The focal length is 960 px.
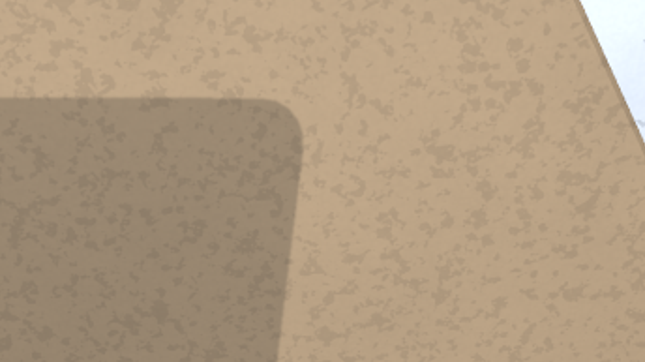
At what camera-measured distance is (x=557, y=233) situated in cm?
13.6

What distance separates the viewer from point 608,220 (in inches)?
5.33

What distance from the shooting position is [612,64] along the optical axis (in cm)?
14.8

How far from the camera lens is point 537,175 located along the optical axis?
130mm

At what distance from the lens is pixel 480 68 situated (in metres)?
0.12

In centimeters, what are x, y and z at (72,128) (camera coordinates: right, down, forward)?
(-3.2, -0.7, 11.9)

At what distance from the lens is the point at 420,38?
11.8 cm

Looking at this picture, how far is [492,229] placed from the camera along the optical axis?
0.13 m

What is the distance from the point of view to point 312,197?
12.8cm

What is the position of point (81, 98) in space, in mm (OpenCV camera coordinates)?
(-30, -10, 117)

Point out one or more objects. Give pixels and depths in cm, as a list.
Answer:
- box [210,150]: 12.3 cm
